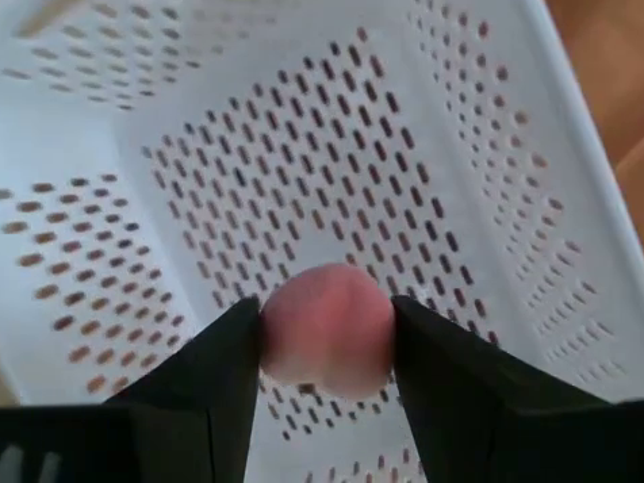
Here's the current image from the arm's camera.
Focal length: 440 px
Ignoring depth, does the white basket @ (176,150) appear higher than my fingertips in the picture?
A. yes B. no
A.
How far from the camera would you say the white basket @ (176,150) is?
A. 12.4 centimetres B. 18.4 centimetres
B.
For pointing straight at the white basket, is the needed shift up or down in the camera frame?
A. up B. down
A.
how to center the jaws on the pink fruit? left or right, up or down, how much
0.2 centimetres to the left, 0.8 centimetres up.
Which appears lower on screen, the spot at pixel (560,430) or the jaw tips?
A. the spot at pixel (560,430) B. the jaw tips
A.
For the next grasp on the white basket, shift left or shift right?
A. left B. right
A.
